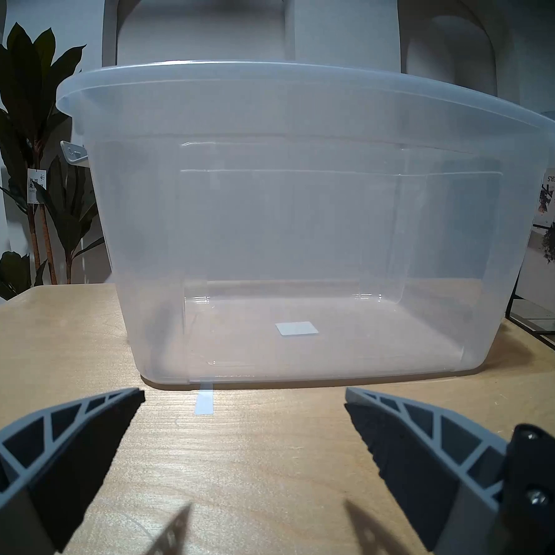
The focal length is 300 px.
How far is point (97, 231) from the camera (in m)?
1.272
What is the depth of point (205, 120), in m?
0.167
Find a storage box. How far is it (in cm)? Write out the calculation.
Position in the image: (306, 222)
Edge pixels: (309, 65), (316, 378)
Size in the image = sqrt((316 - 309)^2 + (378 - 65)^2) = 313 px
Real size ≈ 22.4 cm
Distance from the camera = focal length * real size / size in the image = 300 * 22.4 / 313 = 21.5 cm
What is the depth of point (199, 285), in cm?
21.6
